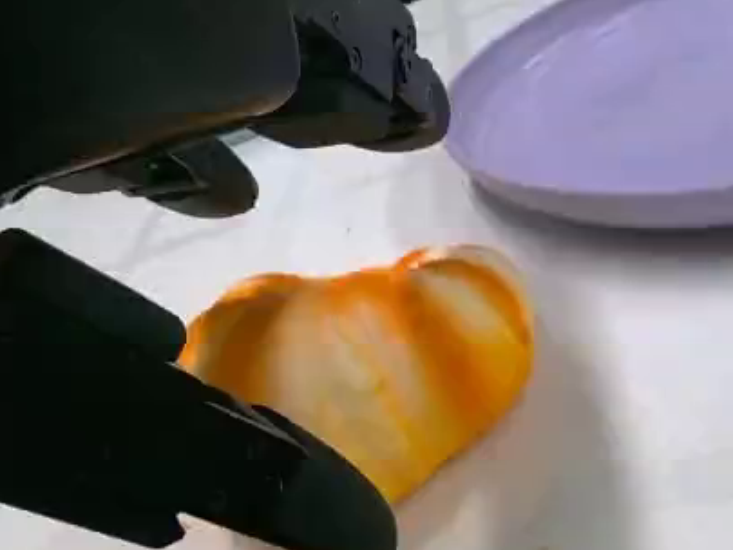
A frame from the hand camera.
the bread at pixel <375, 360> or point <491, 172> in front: the bread at pixel <375, 360>
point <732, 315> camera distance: 7.6 in
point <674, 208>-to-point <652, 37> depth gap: 5.1 in
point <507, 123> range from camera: 12.3 in
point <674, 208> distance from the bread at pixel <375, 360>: 3.7 in
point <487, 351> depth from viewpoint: 6.7 in
